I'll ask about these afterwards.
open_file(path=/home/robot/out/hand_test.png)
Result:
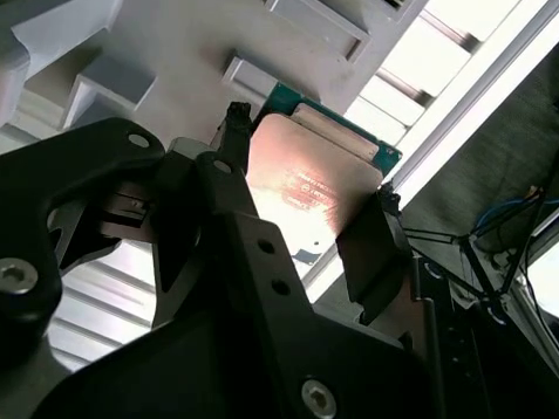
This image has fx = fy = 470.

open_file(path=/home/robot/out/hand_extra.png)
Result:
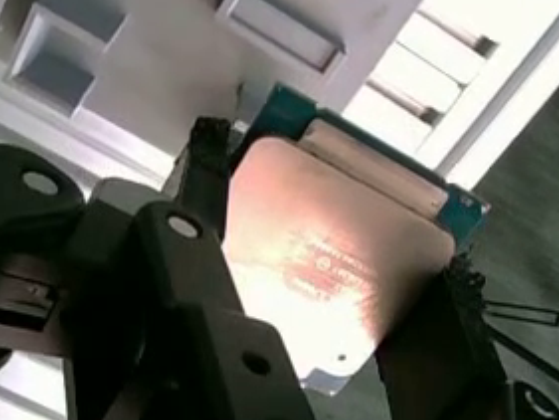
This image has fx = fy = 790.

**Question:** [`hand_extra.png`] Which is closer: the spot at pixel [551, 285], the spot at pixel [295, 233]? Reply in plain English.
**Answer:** Comparing the spot at pixel [551, 285] and the spot at pixel [295, 233], the smaller distance from the camera belongs to the spot at pixel [295, 233].

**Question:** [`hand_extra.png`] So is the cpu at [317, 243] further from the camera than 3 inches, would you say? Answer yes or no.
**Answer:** Yes

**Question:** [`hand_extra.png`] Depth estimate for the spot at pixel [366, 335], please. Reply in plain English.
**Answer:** The distance from the camera to the spot at pixel [366, 335] is 6.0 inches.

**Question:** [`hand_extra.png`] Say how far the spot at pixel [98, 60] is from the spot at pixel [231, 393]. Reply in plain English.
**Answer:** The real-world distance between the spot at pixel [98, 60] and the spot at pixel [231, 393] is approximately 12.4 inches.

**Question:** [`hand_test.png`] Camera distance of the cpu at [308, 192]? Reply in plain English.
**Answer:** The cpu at [308, 192] sits 6.0 inches from the camera.

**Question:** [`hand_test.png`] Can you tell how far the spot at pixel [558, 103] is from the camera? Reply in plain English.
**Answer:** Relative to the camera, the spot at pixel [558, 103] sits at a depth of 44.8 inches.

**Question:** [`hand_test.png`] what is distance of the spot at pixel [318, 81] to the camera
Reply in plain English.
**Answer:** Along the camera's viewing axis, the spot at pixel [318, 81] is 10.7 inches out.

